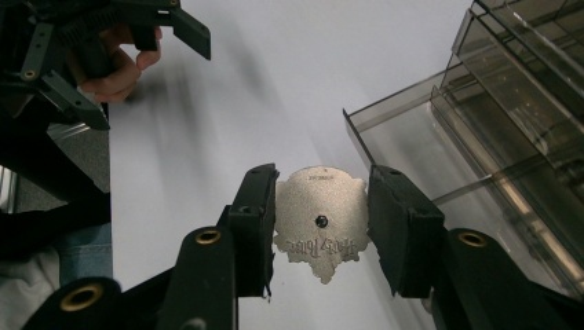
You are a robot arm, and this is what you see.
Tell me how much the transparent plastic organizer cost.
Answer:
The photo doesn't show what it cost, so I can't tell.
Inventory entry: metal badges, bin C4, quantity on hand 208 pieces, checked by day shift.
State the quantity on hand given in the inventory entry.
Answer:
The quantity on hand is 208 pieces.
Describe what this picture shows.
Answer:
A black gripper holds a flat silvery metal piece over a white table, with clear smoky plastic drawers on the right and a person's hand near another black device at the upper left.
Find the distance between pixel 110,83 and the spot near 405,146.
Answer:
26.9 centimeters
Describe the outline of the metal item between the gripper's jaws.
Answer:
It has a rounded top and an ornate, jagged edge that narrows to a point at the bottom.
